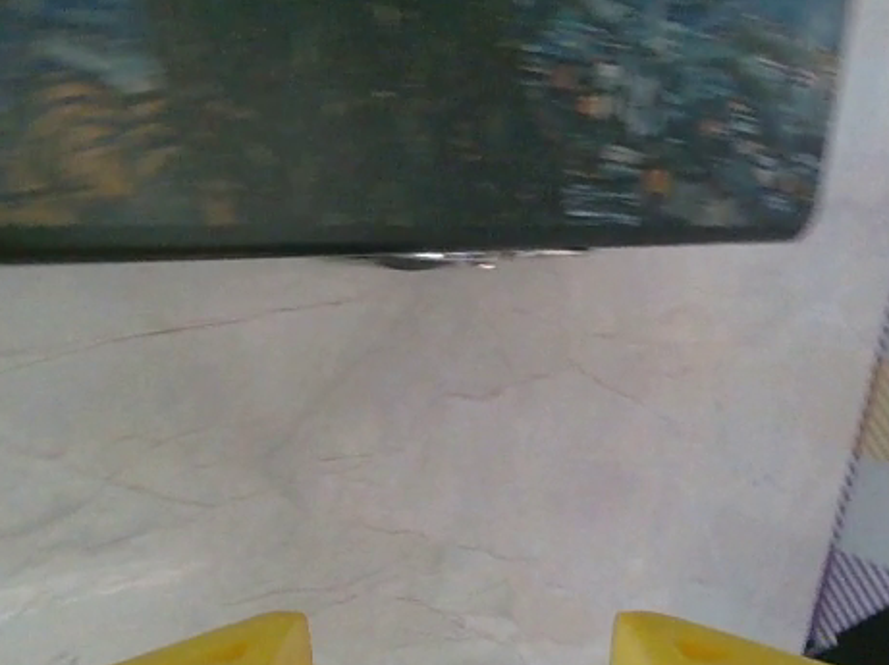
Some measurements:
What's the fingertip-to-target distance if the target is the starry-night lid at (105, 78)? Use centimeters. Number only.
7.9
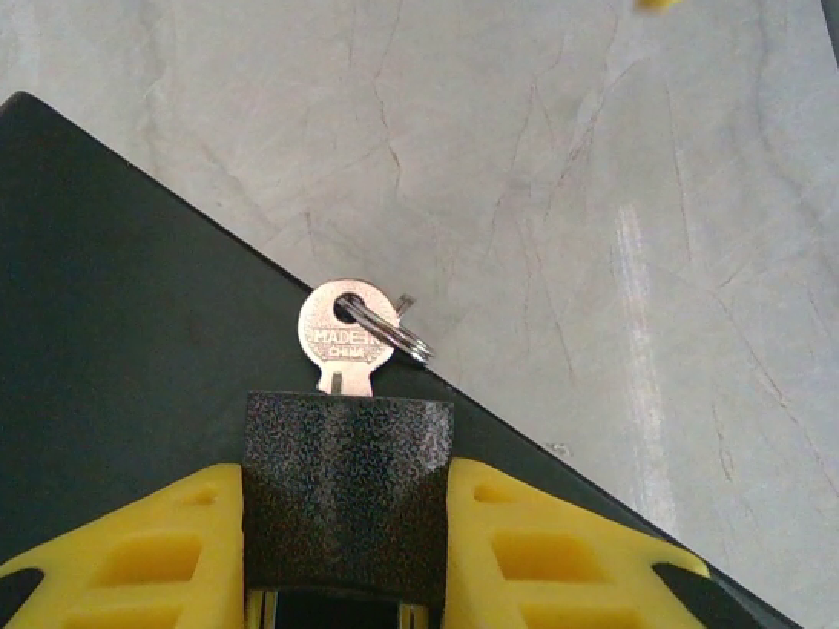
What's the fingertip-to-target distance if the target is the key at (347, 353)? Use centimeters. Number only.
2.3
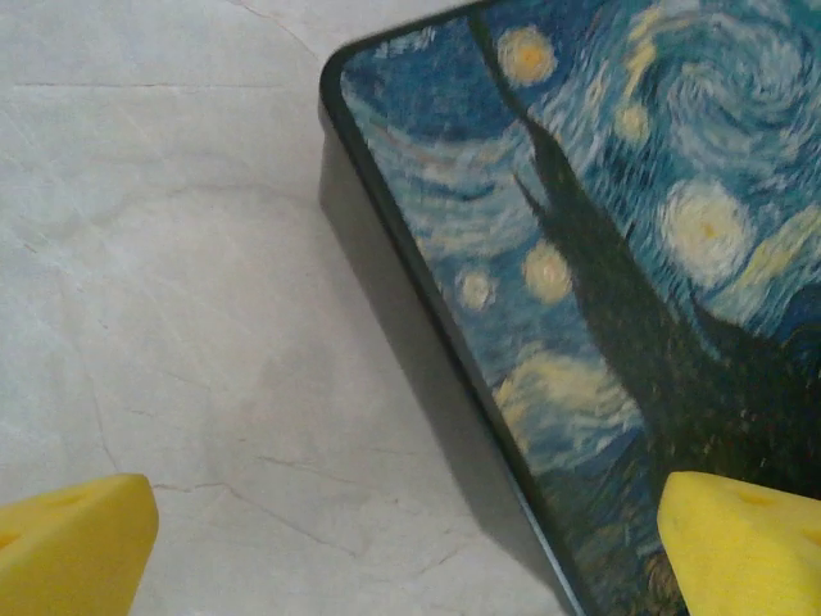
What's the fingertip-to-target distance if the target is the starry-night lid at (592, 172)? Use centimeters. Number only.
10.4
